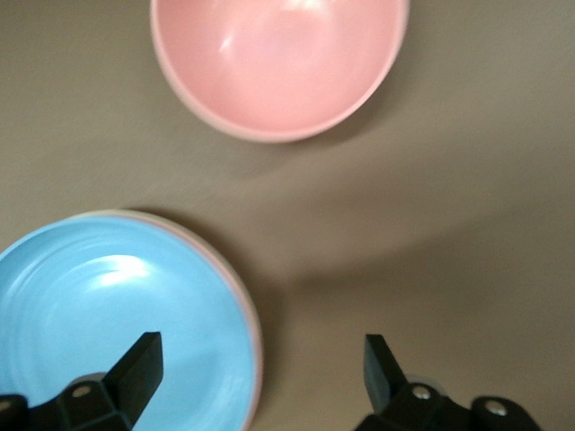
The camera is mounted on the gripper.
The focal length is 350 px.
how far the light blue plate near (91, 282) from gripper fingers
A. 15.9 cm
B. 8.1 cm

A. 15.9 cm

Determine, in the wrist camera frame, whether the TCP must shift up or down to point straight at the pink plate near (270, 71).
A. up
B. down

A. up

How far ahead, along the approach direction, is the pink plate near (270, 71) from the gripper fingers?
A. 24.8 cm
B. 8.3 cm
C. 14.3 cm

B. 8.3 cm

